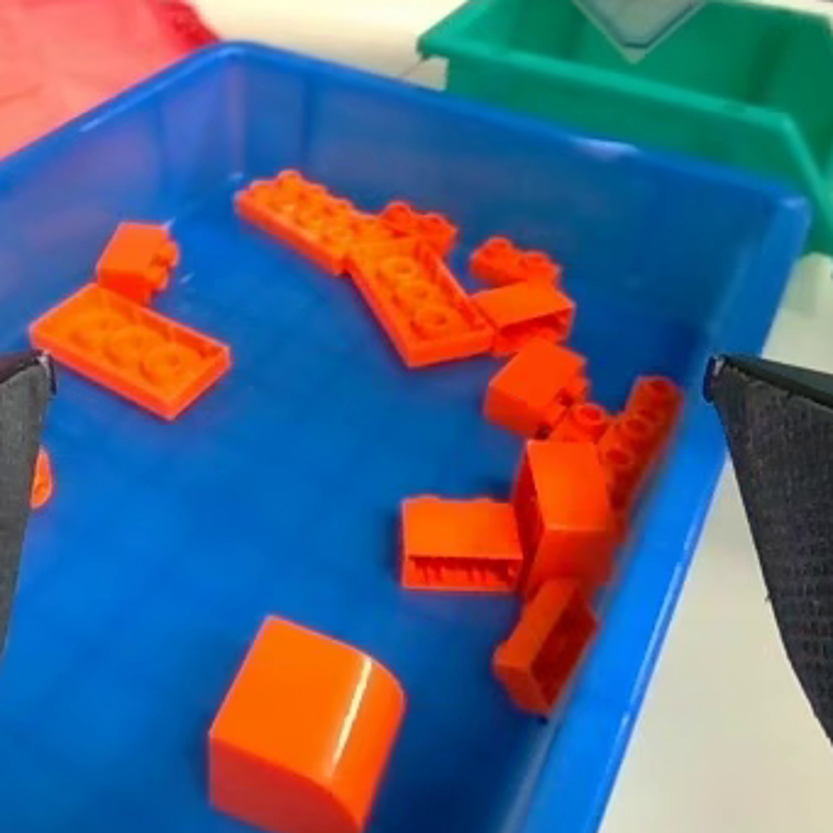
[request] Between the long orange block seen at column 116, row 343 and the rounded orange plastic block seen at column 306, row 724, which is nearer the lens?
[reply] The rounded orange plastic block is nearer the lens.
[request] How wide is the rounded orange plastic block seen at column 306, row 724, for grasping purposes (m)?
[reply] It's about 0.035m across.
